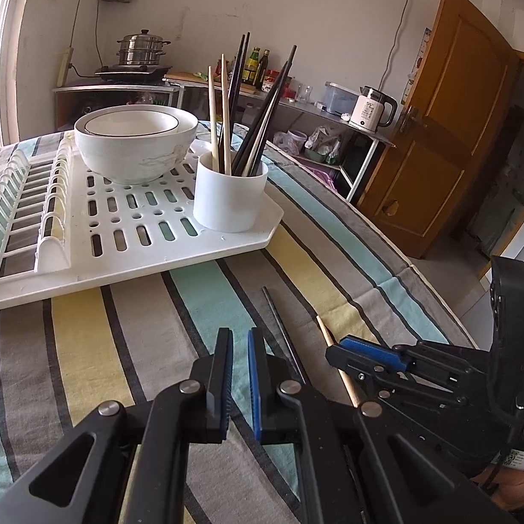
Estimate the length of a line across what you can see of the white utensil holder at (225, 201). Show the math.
Real size ≈ 6.4 cm
Opposite edges: (195, 188), (261, 200)
Size in pixels = √((261 − 195)² + (200 − 188)²) = 67 px
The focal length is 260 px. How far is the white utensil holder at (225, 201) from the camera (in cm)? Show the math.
Distance from the camera = focal length × real size / size in pixels = 260 × 6.4 / 67 = 24.8 cm
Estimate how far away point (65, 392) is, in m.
0.12
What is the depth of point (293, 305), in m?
0.22
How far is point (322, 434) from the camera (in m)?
0.06
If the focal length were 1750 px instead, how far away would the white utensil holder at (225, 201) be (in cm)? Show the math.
Distance from the camera = focal length × real size / size in pixels = 1750 × 6.4 / 67 = 167.2 cm
